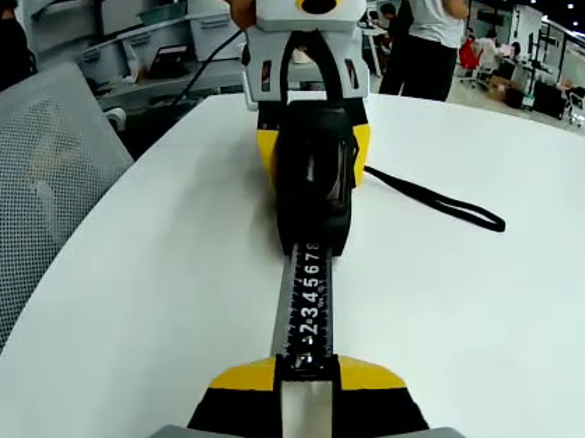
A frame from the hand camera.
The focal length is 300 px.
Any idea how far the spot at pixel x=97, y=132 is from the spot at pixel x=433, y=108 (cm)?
approximately 51.2 centimetres
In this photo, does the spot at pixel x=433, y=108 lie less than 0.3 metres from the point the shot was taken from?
no
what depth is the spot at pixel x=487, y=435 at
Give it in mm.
approximately 91 millimetres
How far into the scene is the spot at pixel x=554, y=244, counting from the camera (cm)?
approximately 18.7 centimetres
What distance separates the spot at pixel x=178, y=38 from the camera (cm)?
approximately 106.6 centimetres
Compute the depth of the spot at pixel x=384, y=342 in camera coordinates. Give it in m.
approximately 0.143 metres
